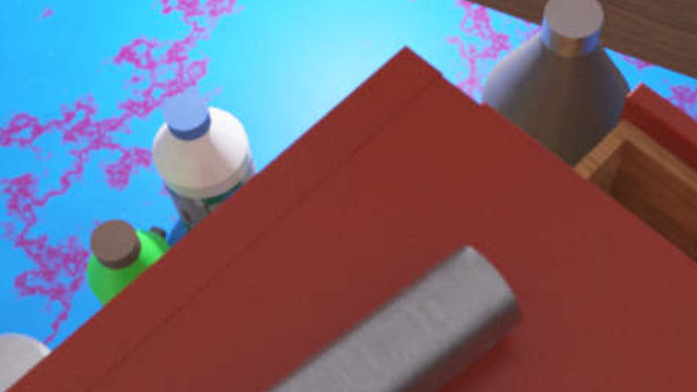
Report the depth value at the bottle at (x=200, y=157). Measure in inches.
28.4 in.
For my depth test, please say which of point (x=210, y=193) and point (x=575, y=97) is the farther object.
Point (x=210, y=193).
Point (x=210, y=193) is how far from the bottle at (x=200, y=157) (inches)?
1.2 in.
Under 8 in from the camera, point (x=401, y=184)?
No.
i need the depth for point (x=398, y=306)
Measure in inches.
10.4 in.
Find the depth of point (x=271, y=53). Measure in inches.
35.9 in.
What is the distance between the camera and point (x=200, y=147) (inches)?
28.3 in.
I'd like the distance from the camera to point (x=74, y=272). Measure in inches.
32.4 in.
